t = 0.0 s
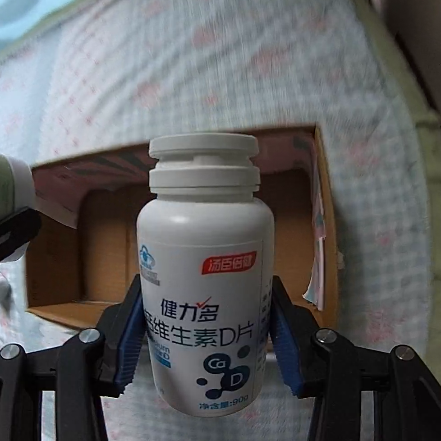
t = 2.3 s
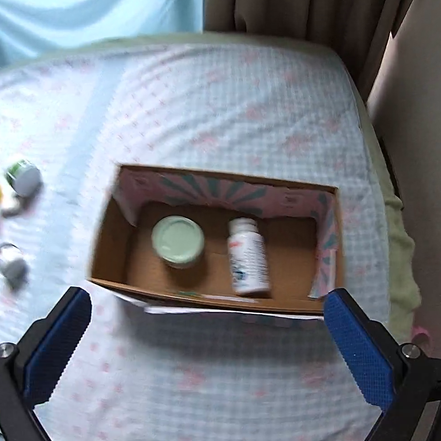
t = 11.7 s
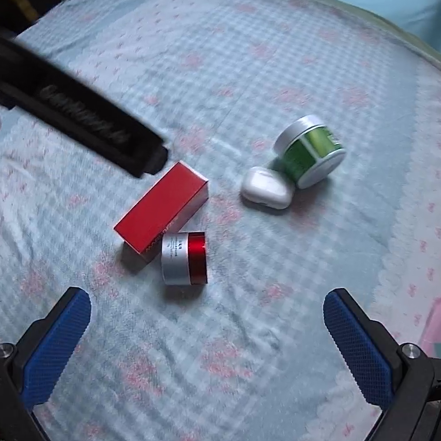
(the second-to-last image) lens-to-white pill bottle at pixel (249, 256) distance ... 369 millimetres
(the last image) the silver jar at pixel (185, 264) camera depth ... 250 millimetres
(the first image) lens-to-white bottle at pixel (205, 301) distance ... 83 millimetres
